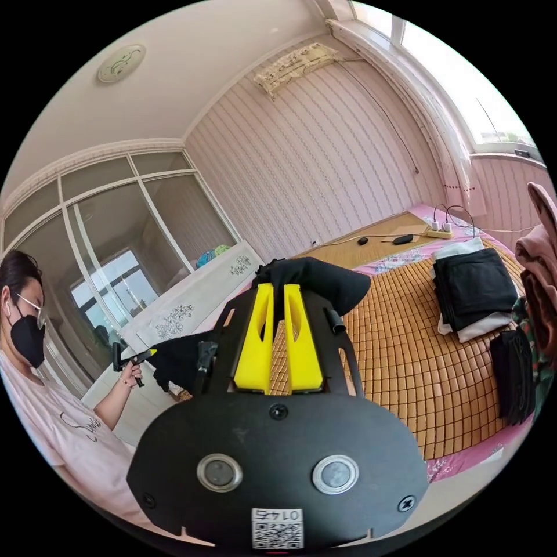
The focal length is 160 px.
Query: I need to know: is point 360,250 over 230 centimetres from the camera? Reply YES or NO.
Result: NO
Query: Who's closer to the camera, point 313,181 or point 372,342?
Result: Point 372,342
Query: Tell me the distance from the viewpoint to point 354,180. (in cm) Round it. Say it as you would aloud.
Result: One hundred thirty-three centimetres
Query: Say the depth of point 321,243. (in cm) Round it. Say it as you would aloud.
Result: One hundred eighty-two centimetres
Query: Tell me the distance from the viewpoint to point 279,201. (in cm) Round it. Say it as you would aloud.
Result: One hundred seventy-one centimetres
